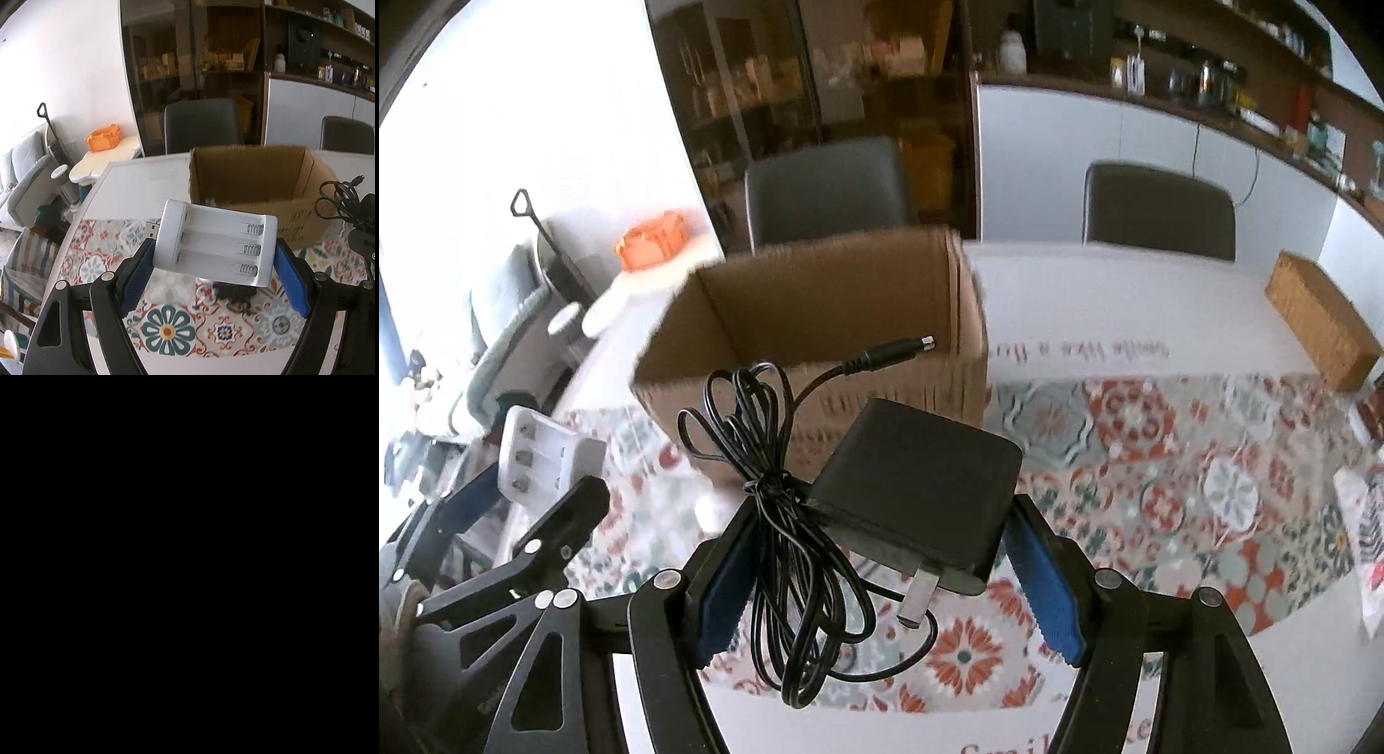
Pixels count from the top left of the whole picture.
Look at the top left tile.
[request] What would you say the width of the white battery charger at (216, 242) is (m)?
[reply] The breadth of the white battery charger at (216, 242) is about 0.046 metres.
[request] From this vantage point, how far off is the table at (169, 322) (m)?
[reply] The table at (169, 322) appears at a camera distance of 0.232 metres.
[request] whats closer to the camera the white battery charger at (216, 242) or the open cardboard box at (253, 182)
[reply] Of the white battery charger at (216, 242) and the open cardboard box at (253, 182), the one in front from the camera's view is the white battery charger.
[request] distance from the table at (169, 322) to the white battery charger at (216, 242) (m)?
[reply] In the real scene, the table at (169, 322) and the white battery charger at (216, 242) are separated by 0.231 metres, point to point.
